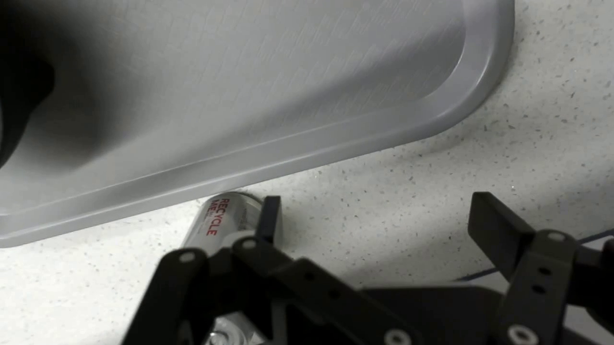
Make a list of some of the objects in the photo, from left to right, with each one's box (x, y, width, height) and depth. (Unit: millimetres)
- gray plastic tray: [0, 0, 514, 246], 225 mm
- black curved object: [0, 6, 54, 161], 182 mm
- silver soda can: [182, 192, 81, 153], 228 mm

